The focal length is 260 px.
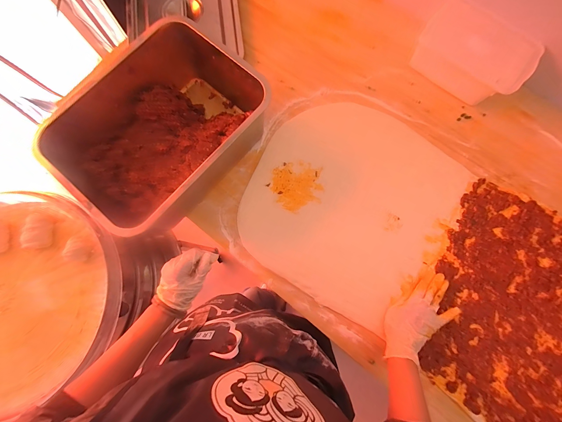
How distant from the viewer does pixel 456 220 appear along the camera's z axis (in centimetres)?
59.6

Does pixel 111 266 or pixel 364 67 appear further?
pixel 364 67

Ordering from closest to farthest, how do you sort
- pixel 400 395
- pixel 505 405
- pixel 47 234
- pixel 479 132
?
pixel 400 395 → pixel 505 405 → pixel 47 234 → pixel 479 132

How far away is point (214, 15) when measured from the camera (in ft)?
2.292

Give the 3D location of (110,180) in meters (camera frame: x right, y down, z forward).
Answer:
(-0.387, -0.070, 0.584)

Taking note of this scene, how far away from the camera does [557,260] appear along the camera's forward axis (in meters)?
0.589

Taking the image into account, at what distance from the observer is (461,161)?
63.6 centimetres

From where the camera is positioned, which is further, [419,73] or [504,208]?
[419,73]

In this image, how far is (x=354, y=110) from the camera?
66.7 cm

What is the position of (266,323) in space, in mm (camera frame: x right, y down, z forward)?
(-28, 217, 494)

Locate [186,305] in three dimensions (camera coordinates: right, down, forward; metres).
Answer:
(-0.163, 0.162, 0.440)

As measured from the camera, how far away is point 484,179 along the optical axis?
2.039 ft

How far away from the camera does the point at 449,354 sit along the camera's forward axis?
533 millimetres

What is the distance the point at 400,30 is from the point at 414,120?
26.9 cm

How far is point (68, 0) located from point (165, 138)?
119.5 cm

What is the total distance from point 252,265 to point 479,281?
1.667ft

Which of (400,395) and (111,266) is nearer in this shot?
(400,395)

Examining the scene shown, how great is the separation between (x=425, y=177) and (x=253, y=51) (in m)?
0.556

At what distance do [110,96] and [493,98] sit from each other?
0.923 metres

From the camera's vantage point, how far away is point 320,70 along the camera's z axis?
2.266ft

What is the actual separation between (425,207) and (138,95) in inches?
28.14

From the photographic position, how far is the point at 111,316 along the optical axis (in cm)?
56.1

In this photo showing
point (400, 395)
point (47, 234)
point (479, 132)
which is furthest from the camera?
point (479, 132)
